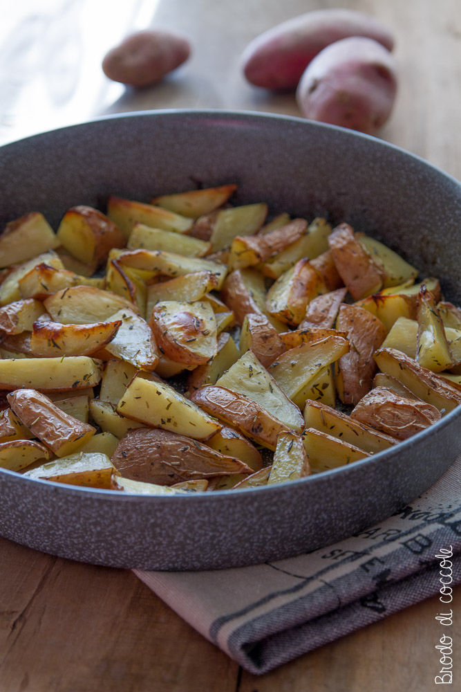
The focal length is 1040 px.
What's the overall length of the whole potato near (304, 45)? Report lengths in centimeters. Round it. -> 11
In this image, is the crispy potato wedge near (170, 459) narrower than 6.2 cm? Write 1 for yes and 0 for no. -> 1
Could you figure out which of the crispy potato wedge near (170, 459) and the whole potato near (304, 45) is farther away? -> whole potato
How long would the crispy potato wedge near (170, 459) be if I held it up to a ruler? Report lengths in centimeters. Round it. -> 7
